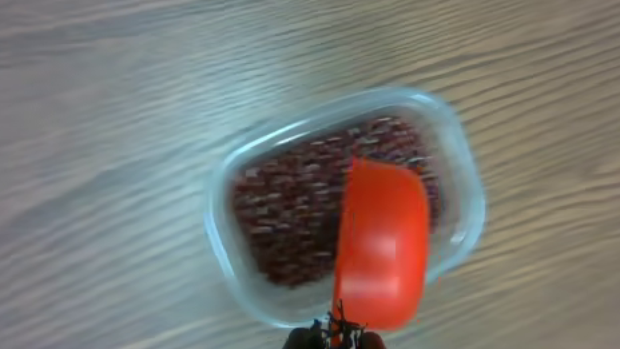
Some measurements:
<question>what is distance of the spot at [187, 211] to the camera
In mm, please. Leave out the unit.</question>
<answer>309</answer>
<question>Please tell me the depth of the spot at [560, 111] as seen from the camera. In mm, please. Leave out the unit.</question>
<answer>334</answer>
<question>For this image, is the spot at [421, 130] less than 400 mm away from the camera? Answer yes or no.</question>
<answer>Yes</answer>
<question>i need the depth for the spot at [103, 329]
In mm, please. Leave out the unit.</question>
<answer>306</answer>
<question>distance camera the spot at [307, 42]
In mm, please. Leave out the unit.</question>
<answer>314</answer>
<question>depth of the spot at [333, 40]
In mm, please. Leave out the unit.</question>
<answer>315</answer>
<question>Is the spot at [122, 317] less than 100 mm from the camera? Answer yes or no.</question>
<answer>No</answer>
